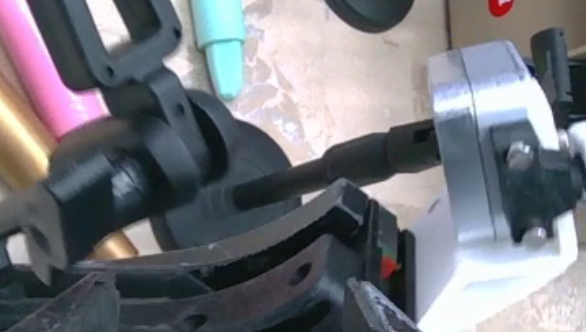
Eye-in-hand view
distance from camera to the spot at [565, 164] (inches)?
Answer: 5.8
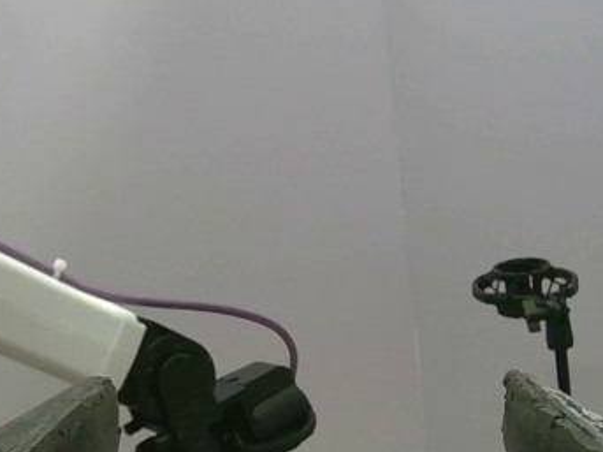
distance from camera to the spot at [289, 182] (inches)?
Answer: 36.1
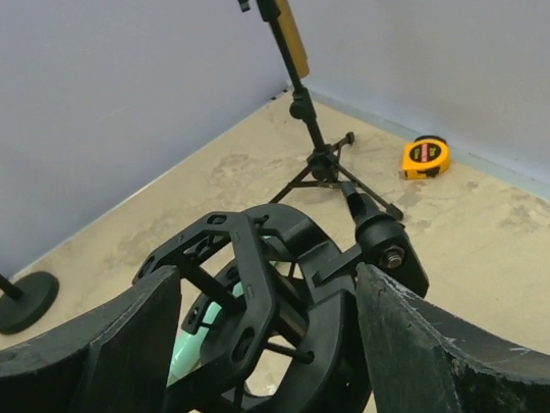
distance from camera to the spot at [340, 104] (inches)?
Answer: 30.4
